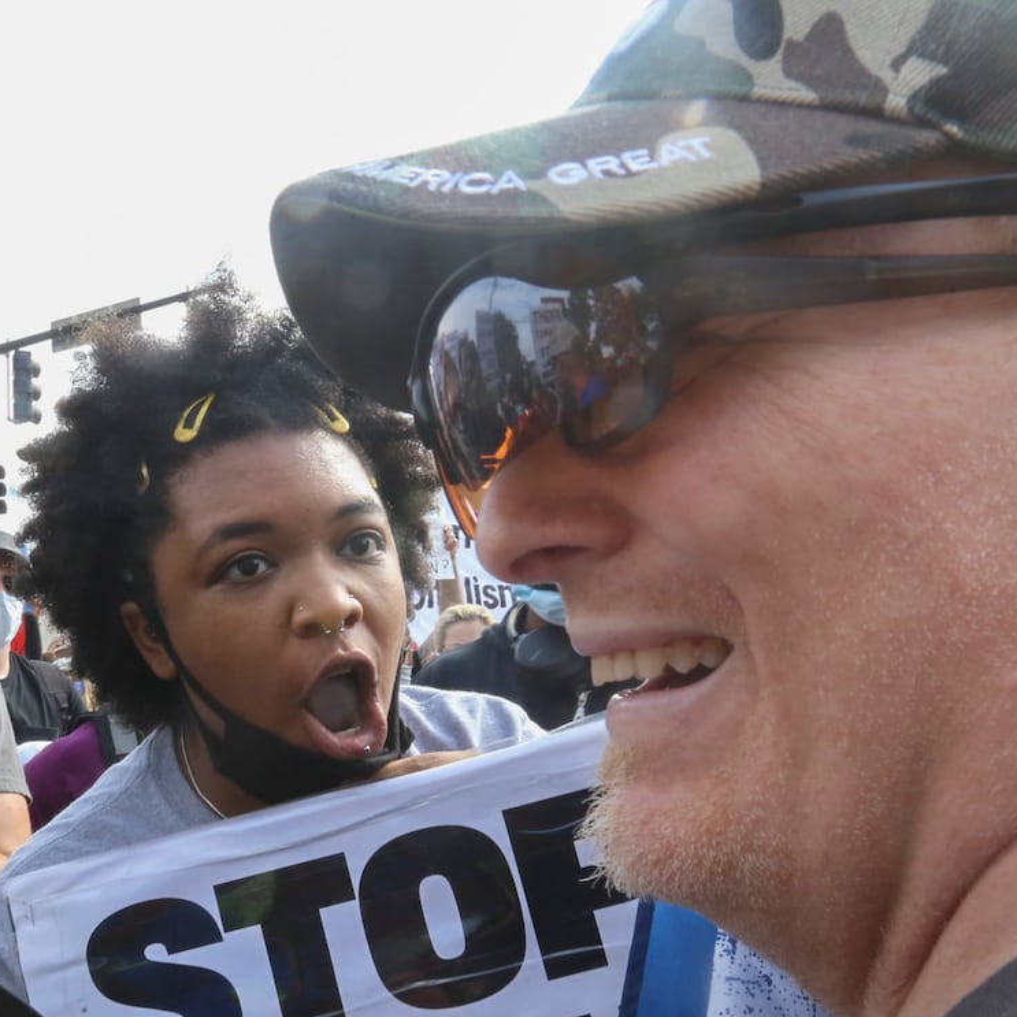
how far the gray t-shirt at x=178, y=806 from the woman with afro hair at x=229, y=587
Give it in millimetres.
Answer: Straight line: 132 mm.
